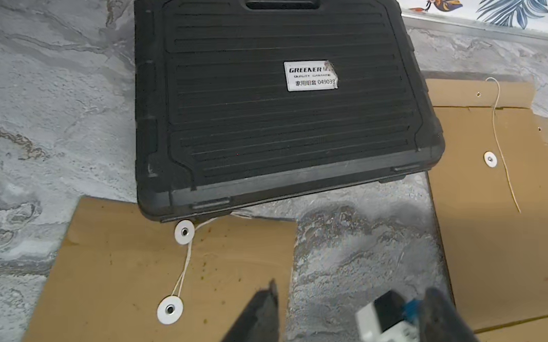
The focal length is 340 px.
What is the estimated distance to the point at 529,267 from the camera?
0.455 metres

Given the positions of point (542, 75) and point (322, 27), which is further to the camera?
point (542, 75)

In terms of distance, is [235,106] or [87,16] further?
[87,16]

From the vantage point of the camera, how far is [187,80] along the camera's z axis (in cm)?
40.7

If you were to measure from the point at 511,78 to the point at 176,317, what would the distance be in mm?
629

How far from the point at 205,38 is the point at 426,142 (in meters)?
0.297

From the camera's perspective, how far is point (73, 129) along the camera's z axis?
47.0cm

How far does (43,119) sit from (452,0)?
0.626 m

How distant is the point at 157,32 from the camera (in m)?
0.426

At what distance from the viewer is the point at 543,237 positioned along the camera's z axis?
46.9cm

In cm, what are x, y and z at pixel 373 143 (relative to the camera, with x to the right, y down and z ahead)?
(12.2, -3.2, 40.7)

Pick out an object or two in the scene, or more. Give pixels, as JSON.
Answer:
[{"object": "thin string", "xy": [184, 268]}]

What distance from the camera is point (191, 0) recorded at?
1.439 ft

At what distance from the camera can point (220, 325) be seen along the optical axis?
0.418 m

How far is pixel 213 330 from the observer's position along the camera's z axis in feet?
1.367

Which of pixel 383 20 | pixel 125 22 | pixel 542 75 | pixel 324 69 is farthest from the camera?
pixel 542 75

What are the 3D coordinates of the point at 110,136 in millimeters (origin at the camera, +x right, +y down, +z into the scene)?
(-189, -44, 470)

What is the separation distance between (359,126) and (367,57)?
0.100 m
